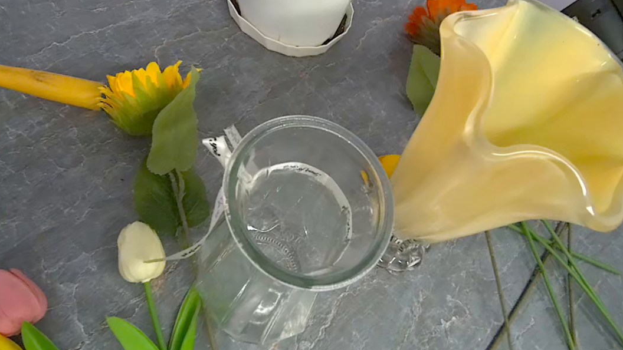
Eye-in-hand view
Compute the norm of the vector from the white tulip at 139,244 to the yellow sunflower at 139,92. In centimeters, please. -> 12.1 cm
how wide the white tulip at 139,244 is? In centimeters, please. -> 3.3 cm
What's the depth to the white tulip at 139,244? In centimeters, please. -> 31.3 cm
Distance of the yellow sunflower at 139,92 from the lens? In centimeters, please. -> 33.8 cm
